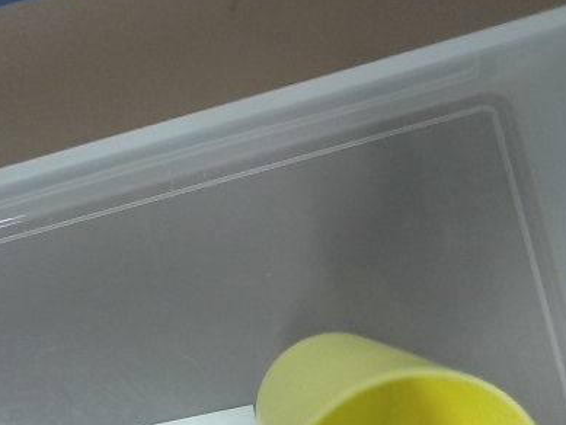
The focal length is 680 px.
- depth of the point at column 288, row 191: 27 centimeters
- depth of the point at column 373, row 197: 27 centimeters
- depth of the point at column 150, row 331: 27 centimeters
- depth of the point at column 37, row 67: 26 centimeters
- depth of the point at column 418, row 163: 27 centimeters
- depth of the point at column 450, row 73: 27 centimeters
